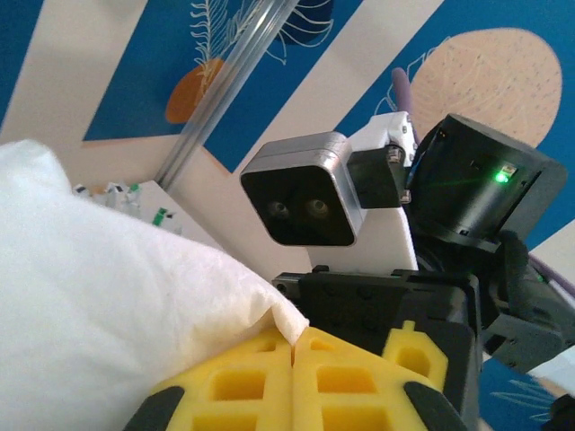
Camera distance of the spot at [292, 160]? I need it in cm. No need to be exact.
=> 13
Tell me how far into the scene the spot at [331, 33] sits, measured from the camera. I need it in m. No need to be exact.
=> 0.66
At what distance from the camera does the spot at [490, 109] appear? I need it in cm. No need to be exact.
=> 60
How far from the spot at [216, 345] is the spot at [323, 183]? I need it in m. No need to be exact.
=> 0.07
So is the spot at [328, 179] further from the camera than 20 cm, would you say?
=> no
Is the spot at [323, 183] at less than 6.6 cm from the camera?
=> no
